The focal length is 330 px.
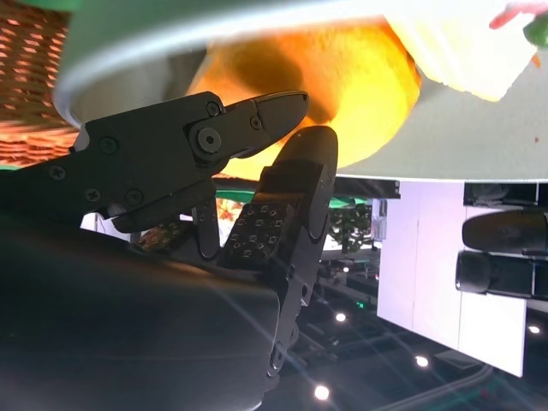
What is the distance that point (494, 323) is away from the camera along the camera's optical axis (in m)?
2.01

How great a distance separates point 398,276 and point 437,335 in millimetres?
491

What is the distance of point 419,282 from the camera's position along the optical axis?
96.87 inches

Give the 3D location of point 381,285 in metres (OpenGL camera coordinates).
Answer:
(0.867, -0.672, -2.770)

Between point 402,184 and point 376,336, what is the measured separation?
3213mm

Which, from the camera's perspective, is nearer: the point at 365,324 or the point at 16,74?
the point at 16,74

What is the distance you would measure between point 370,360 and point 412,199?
283.0 cm

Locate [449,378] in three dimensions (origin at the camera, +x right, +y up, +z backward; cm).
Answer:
(206.6, -208.4, -396.5)

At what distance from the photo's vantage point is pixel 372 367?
4.25 m

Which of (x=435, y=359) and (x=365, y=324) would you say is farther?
(x=365, y=324)

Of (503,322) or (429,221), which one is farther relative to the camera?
(429,221)

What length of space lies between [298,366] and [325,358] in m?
0.42

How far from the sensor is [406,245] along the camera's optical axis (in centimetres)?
258.0

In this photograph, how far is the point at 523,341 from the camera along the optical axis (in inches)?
73.99

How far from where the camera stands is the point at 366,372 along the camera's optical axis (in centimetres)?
417.8

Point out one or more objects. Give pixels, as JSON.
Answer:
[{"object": "orange bread", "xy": [360, 77]}]

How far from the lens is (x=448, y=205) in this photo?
7.566 feet

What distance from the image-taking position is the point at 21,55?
0.18 metres
